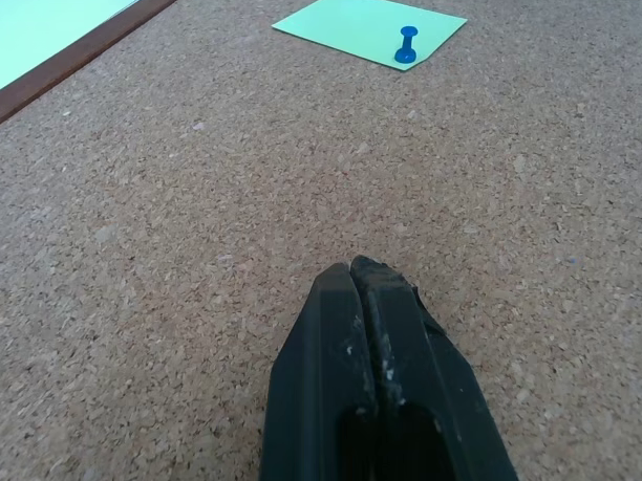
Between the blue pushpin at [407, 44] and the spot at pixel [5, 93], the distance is seventeen centimetres.
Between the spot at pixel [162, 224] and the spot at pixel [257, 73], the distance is eight centimetres.
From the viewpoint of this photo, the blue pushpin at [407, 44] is seventeen centimetres away.
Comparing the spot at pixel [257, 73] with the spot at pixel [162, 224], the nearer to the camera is the spot at pixel [162, 224].
